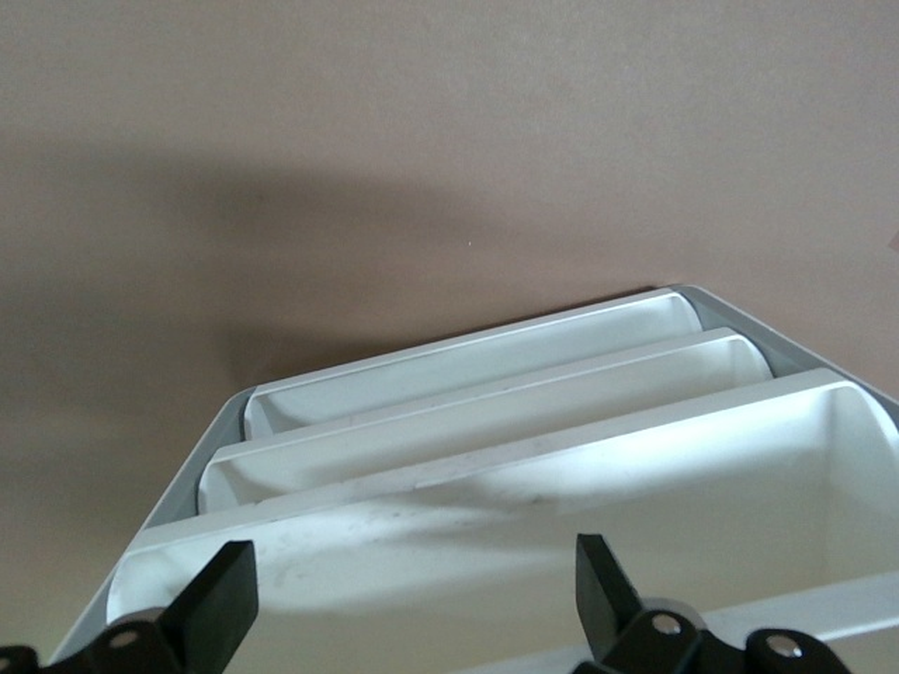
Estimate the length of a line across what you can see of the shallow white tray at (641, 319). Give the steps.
Real size ~ 25.4 cm
Opposite edges: (245, 415), (690, 307)
Apparent size = sqrt((690 - 245)**2 + (415 - 307)**2) = 458 px
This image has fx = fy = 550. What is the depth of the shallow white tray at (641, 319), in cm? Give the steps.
Distance = focal length * real size / apparent size = 550 * 25.4 / 458 = 30.5 cm
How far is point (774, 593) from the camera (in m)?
0.21
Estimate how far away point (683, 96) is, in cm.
28.2
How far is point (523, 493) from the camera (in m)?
0.19
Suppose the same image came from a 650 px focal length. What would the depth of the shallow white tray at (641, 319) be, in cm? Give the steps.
Distance = focal length * real size / apparent size = 650 * 25.4 / 458 = 36.0 cm
